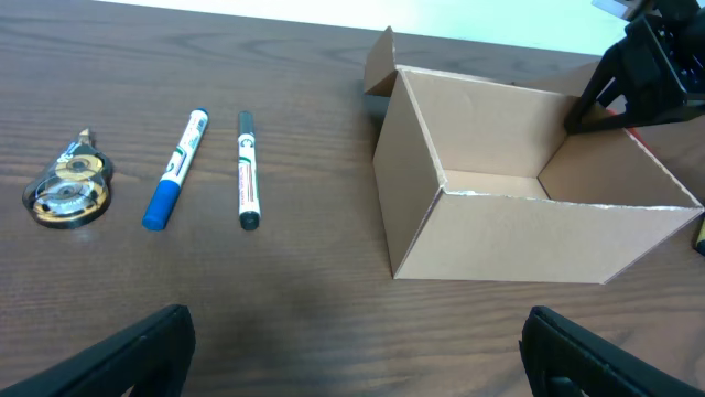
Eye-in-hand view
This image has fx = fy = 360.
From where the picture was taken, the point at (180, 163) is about 0.285m away.
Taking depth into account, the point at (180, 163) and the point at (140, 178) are 0.034m apart.
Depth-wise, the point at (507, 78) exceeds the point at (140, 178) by 0.282m.
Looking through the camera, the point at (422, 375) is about 0.223m away.
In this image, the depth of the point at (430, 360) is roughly 0.231m.
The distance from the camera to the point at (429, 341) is 0.239m.
